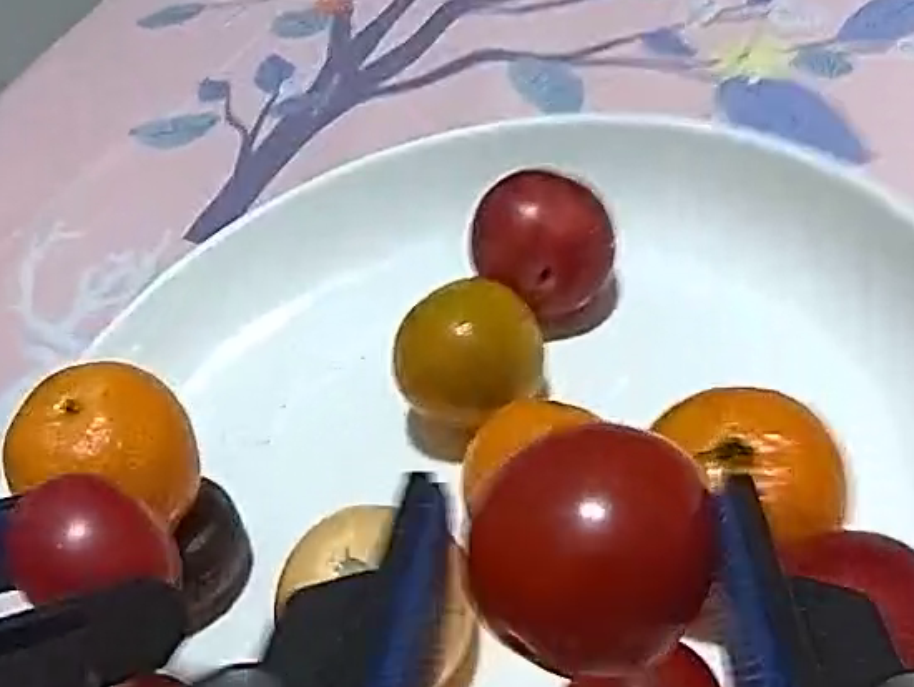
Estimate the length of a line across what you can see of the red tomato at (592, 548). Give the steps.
Real size ≈ 3.0 cm
Edge pixels: (572, 424), (613, 672)
Size in pixels = √((613 - 572)² + (672 - 424)²) = 251 px
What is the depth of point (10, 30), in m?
1.320
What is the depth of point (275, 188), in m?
0.380
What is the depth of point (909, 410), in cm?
22.3
